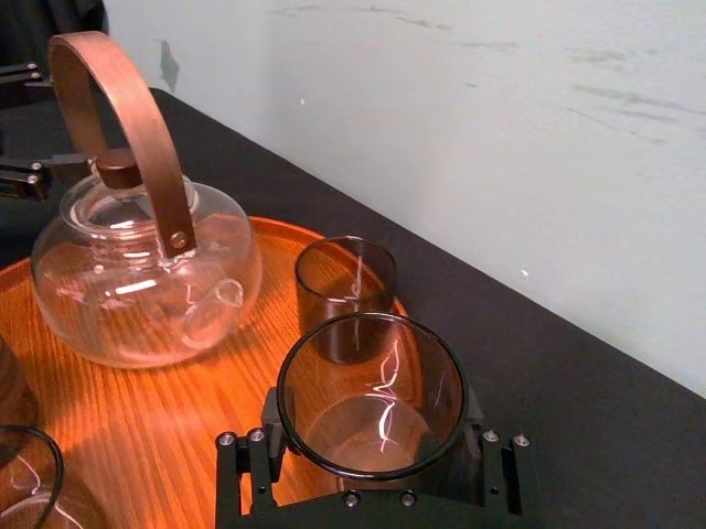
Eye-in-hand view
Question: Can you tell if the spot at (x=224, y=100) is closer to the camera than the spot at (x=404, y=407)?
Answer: nope

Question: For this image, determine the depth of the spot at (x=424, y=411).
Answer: 19.3 cm

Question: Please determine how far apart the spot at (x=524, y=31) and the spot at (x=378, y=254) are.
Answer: 18.5 cm

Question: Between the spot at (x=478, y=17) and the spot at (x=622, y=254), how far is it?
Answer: 20.3 cm

